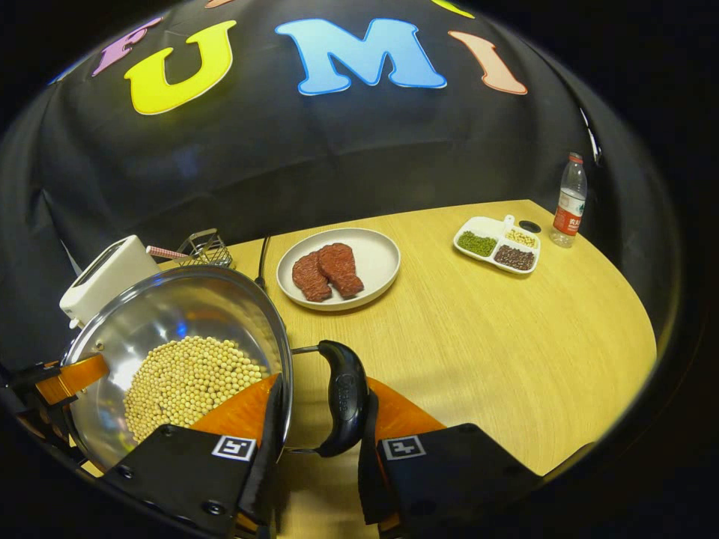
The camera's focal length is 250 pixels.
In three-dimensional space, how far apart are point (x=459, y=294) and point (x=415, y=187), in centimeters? 34.3 cm
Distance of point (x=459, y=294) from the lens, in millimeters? 336 mm
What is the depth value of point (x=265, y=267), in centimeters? 43.7 cm
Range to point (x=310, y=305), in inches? 12.8 in
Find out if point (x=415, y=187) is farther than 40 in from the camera No
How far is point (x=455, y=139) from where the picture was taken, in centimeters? 47.7 cm
